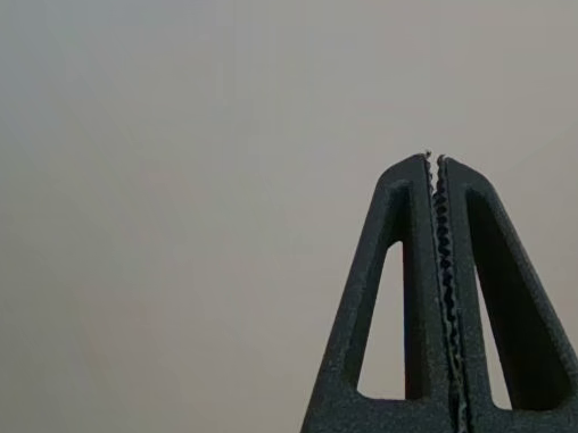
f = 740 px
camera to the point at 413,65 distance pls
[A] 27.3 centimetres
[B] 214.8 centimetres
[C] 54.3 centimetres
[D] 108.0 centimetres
[C] 54.3 centimetres
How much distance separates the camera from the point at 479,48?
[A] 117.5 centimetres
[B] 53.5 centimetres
[B] 53.5 centimetres
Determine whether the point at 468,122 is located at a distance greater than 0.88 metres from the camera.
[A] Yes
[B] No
[B] No
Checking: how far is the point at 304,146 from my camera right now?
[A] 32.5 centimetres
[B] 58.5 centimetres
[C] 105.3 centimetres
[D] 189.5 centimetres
[B] 58.5 centimetres
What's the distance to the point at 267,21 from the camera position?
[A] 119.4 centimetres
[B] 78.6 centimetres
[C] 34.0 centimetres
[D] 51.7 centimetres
[D] 51.7 centimetres
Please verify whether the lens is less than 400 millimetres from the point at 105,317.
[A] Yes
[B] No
[B] No
